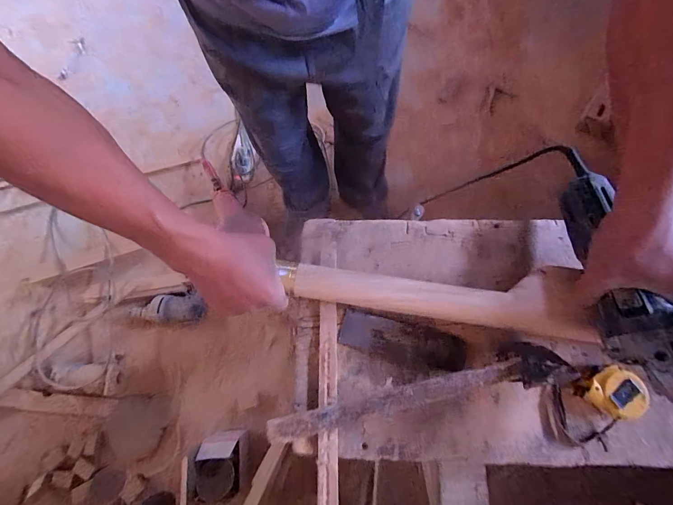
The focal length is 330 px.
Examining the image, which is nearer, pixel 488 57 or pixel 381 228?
pixel 381 228

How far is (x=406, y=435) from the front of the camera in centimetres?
38.6

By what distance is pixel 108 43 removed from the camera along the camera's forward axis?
140.9cm

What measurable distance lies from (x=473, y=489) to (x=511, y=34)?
187.7cm

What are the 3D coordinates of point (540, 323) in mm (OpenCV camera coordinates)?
(243, 85, 388)

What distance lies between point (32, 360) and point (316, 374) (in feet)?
3.83

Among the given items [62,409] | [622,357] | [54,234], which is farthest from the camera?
[54,234]

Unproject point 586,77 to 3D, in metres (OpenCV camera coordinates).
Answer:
(1.088, -0.763, 1.419)

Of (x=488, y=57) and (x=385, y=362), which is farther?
(x=488, y=57)

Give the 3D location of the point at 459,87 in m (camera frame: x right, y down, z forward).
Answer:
(0.523, -0.701, 1.382)

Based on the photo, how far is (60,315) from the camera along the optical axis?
1.10 m

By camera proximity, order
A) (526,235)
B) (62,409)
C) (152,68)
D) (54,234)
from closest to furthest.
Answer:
(526,235), (62,409), (54,234), (152,68)

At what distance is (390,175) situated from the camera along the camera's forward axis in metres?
1.25

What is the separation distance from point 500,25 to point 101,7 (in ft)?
6.07

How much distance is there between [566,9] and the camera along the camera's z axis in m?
1.58

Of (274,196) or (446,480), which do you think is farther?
(274,196)

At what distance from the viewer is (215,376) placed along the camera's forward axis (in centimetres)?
107.0

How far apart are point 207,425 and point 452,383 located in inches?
36.44

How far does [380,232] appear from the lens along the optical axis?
458mm

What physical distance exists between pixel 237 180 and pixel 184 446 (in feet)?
2.93

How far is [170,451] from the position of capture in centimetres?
98.4

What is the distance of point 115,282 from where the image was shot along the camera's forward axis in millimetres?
1066

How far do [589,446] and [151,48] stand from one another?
197.0cm
